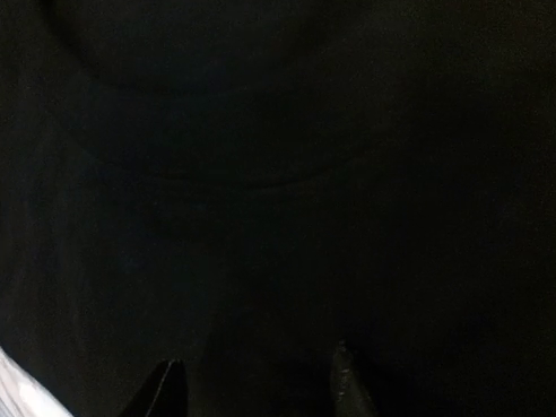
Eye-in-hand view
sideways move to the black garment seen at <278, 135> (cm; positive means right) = +0.5
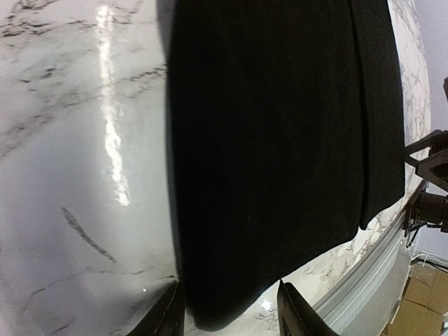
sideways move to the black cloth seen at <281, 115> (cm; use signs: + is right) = +2.4
